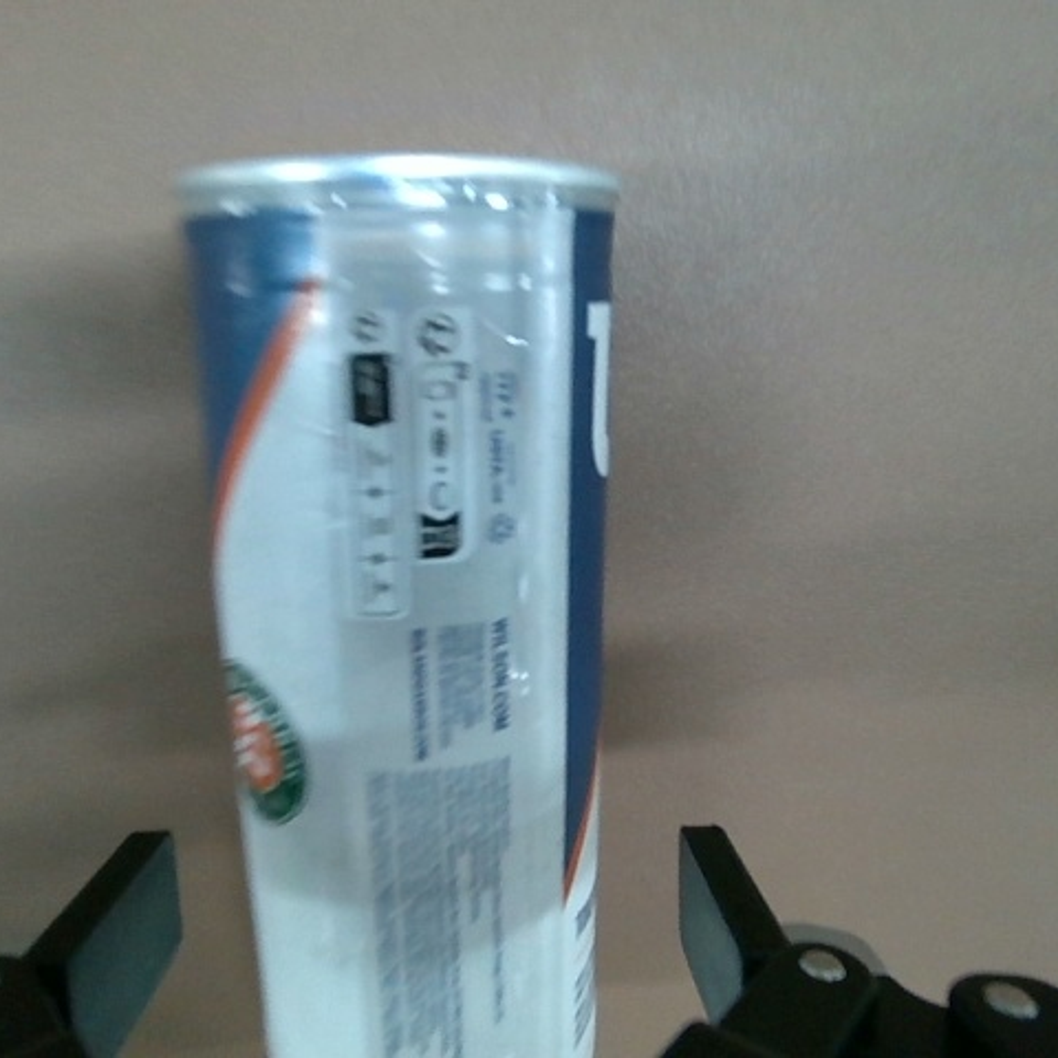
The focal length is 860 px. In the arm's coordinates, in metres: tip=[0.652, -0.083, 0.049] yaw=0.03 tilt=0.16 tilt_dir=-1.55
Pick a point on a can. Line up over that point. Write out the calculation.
Can: at (404, 307)
Where the gripper would land: (429, 842)
Offset right in the image ≈ 0.001 m
Offset up in the image ≈ 0.100 m
Image right, in the arm's axes = (cos(yaw), sin(yaw)) = (cos(0.03), sin(0.03)) = (1.000, 0.030)
Image up, in the arm's axes = (-sin(yaw), cos(yaw)) = (-0.030, 1.000)
Move = offset right × image right + offset up × image up = 0.001 × (1.000, 0.030) + 0.100 × (-0.030, 1.000) = (-0.002, 0.100) m
Goal = tip + move = (0.652, -0.083) + (-0.002, 0.100) = (0.650, 0.017) m
Length of the move = √((-0.002)² + 0.100²) = 0.100 m
Lined up before the move (within 0.02 m)? 0.100 ≥ 0.02, so no
